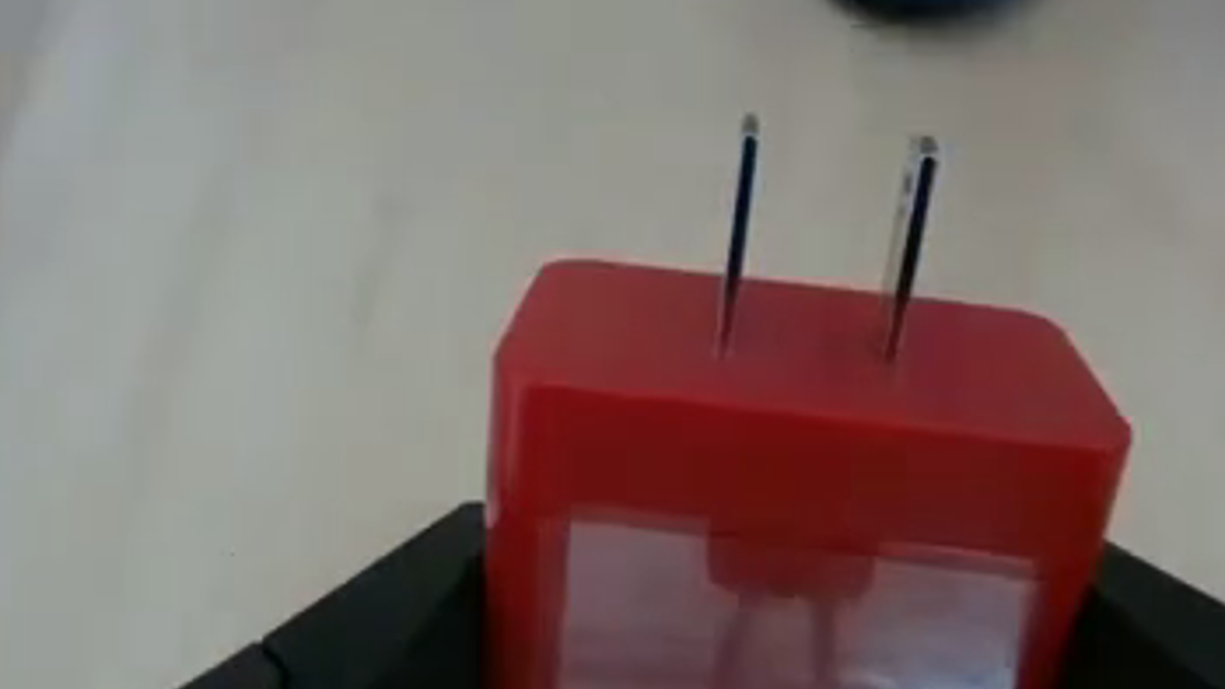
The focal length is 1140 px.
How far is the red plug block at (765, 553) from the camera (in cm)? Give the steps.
Actual span ~ 4.5 cm
Endpoints: (492, 538), (1093, 572)
Apparent span = sqrt((1093 - 492)**2 + (572 - 538)**2) = 602 px
Distance from the camera = focal length * actual span / apparent span = 1140 * 4.5 / 602 = 8.5 cm
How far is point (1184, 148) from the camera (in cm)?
19.2
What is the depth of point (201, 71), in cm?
20.7
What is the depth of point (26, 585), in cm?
19.2
